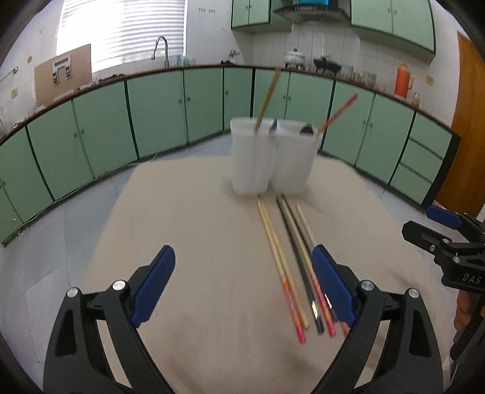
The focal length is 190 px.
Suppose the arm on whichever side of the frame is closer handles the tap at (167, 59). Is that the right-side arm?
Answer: no
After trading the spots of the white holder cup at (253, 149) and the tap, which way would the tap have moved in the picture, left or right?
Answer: right
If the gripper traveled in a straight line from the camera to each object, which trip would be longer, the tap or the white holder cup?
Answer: the tap
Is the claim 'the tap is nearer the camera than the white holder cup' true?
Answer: no
